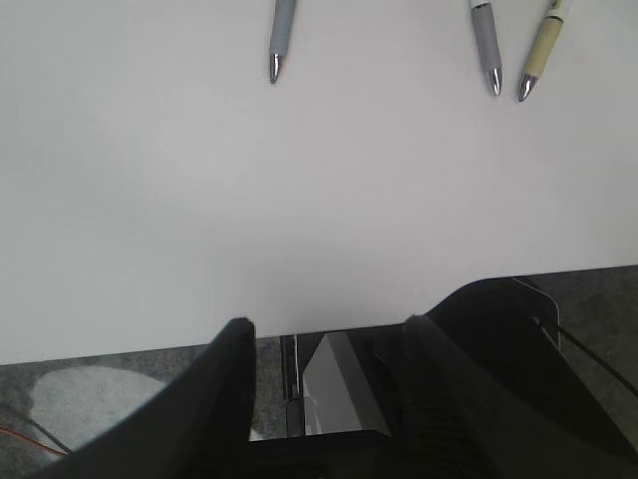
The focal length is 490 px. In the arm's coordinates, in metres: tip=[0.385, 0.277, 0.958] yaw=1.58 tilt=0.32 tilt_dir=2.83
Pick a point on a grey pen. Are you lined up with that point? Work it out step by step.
Grey pen: pixel (280, 50)
Going straight down, the gripper lands at: (292, 255)
Error right in the image ~ -0.008 m
Error up in the image ~ 0.123 m
Image right, in the arm's axes = (cos(yaw), sin(yaw)) = (cos(1.58), sin(1.58)) = (-0.009, 1.000)
Image up, in the arm's axes = (-sin(yaw), cos(yaw)) = (-1.000, -0.009)
Move = error right * image right + error up * image up = -0.008 * (-0.009, 1.000) + 0.123 * (-1.000, -0.009) = (-0.123, -0.009) m
Target = tip + move = (0.385, 0.277) + (-0.123, -0.009) = (0.262, 0.268) m
Distance to move = sqrt((-0.123)**2 + (-0.009)**2) = 0.123 m
Lined up (within 0.02 m)? 0.123 >= 0.02, so no
